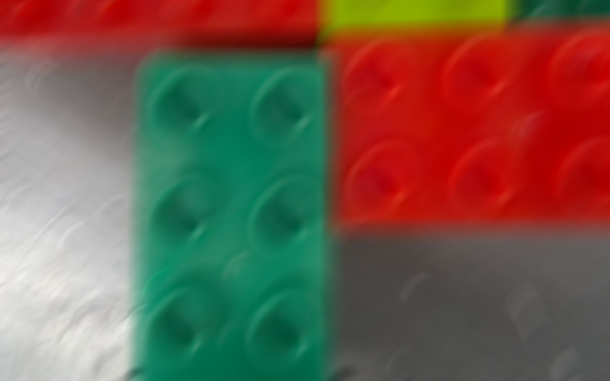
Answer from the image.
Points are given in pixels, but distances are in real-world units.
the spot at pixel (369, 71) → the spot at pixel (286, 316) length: 3.9cm
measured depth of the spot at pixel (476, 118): 8.8cm
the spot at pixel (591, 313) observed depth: 12.9cm
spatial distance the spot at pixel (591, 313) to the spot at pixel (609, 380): 1.4cm
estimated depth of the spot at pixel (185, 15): 8.5cm
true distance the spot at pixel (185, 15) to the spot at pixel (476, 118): 5.2cm
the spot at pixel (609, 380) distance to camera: 13.0cm
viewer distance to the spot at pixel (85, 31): 8.6cm
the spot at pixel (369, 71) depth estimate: 8.7cm
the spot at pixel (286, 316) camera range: 8.1cm
